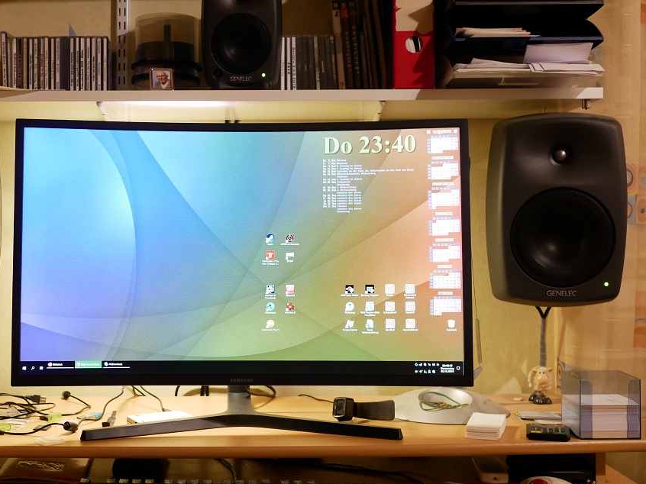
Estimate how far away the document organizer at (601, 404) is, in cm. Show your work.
Edges: (561, 404), (640, 404)
Real size ≈ 12.1 cm
Apparent size = 640 - 561 = 79 px
Focal length ≈ 860 px
Depth = focal length · real size / apparent size = 860 · 12.1 / 79 = 131.7 cm
